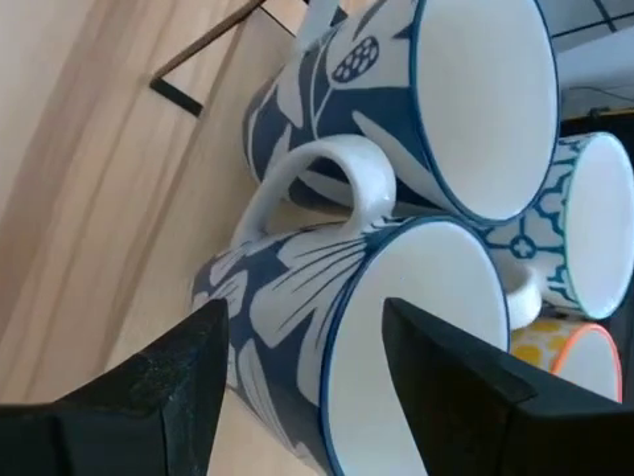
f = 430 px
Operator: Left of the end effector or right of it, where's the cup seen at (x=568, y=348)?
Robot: Right.
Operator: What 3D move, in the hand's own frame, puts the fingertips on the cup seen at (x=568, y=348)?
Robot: Right 10.9cm; down 4.4cm; forward 4.7cm.
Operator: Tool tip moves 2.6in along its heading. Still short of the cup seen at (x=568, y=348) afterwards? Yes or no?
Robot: No.
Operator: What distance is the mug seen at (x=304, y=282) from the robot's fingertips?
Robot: 1.4cm.
